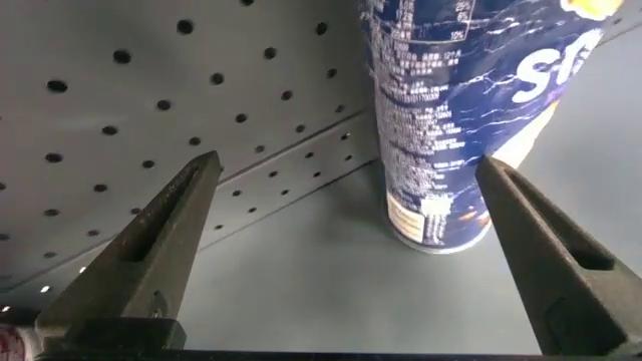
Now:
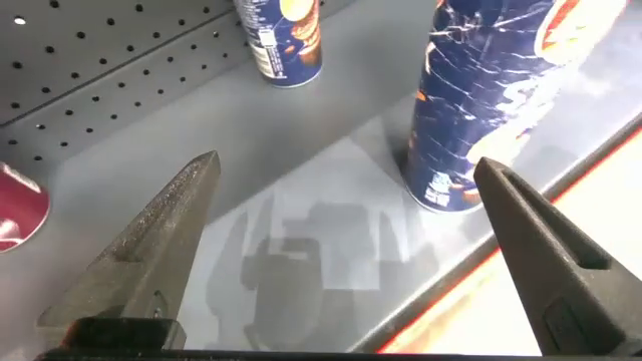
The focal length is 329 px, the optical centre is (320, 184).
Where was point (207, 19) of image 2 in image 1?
[336, 121]
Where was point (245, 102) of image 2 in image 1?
[376, 245]
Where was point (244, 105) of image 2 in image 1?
[375, 251]
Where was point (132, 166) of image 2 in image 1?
[204, 336]
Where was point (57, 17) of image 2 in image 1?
[112, 147]
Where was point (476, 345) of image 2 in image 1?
out of view
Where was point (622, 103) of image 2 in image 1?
out of view
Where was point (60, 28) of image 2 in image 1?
[116, 160]
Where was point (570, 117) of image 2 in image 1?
out of view
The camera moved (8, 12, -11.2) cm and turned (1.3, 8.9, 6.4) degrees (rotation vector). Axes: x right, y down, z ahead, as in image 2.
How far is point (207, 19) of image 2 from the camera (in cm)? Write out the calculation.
Match in image 1: (336, 121)
Lens distortion: small
Without the rotation = (336, 121) rotated by (-1.3, -8.9, -6.4) degrees = (278, 130)
Shift in y = 130 - 19 = 111 px
Pixels from centre = 130 - 184 = -54 px
Depth = (focal length * move down - pixels from centre * move ahead) / shift = (329 * 12 - (-54) * (-11.2)) / 111 = (3948 - 604.8) / 111 = 3343.2 / 111 = 30.1 cm
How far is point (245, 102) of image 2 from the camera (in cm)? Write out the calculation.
Match in image 1: (376, 245)
Lens distortion: small
Without the rotation = (376, 245) rotated by (-1.3, -8.9, -6.4) degrees = (331, 248)
Shift in y = 248 - 102 = 146 px
Pixels from centre = 248 - 184 = 64 px
Depth = (focal length * move down - pixels from centre * move ahead) / shift = (329 * 12 - 64 * (-11.2)) / 146 = (3948 - (-716.8)) / 146 = 4664.8 / 146 = 32.0 cm
